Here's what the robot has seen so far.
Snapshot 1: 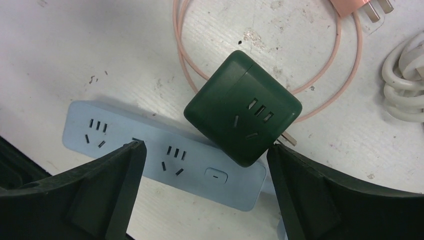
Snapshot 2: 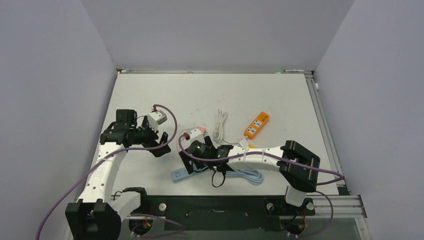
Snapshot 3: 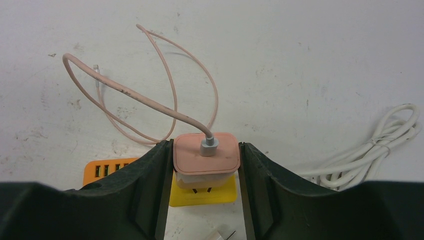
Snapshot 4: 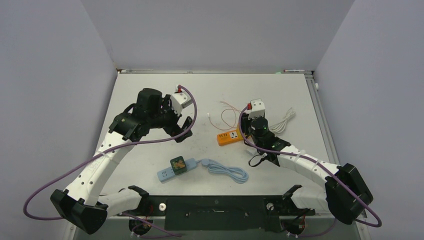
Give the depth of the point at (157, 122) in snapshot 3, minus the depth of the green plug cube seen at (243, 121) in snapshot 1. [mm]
163 mm
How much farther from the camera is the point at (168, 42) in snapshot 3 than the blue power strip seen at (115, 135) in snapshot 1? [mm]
166 mm
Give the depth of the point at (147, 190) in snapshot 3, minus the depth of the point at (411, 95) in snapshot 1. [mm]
-70 mm
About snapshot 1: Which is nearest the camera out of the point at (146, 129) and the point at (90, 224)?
the point at (90, 224)
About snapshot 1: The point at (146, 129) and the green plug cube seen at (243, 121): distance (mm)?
84 mm
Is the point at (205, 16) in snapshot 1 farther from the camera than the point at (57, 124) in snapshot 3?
no
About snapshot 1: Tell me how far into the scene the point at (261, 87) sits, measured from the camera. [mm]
131 mm
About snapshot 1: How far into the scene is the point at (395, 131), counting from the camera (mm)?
182 mm
